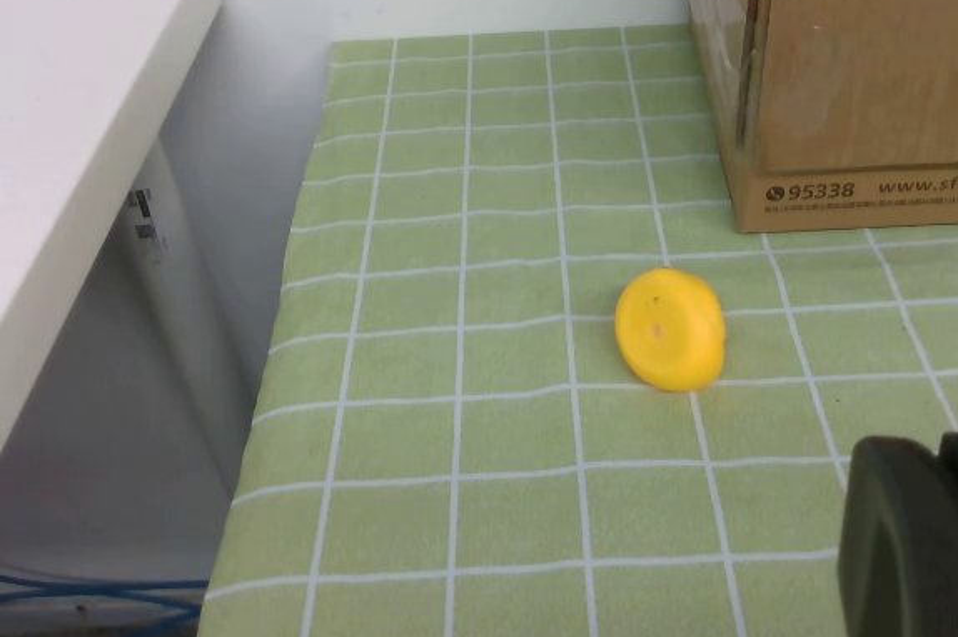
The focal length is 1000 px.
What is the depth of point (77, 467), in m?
0.75
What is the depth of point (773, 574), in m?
0.32
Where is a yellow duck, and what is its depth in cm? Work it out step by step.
Position in the image: (671, 327)
Endpoints: (670, 269), (670, 391)
Span in pixels = 391 - 269 = 122 px
Actual span: about 4.5 cm
Depth = focal length * actual span / span in pixels = 1000 * 4.5 / 122 = 36.9 cm
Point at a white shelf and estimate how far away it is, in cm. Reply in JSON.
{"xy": [84, 94], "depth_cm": 45.4}
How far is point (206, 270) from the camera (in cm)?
63.4
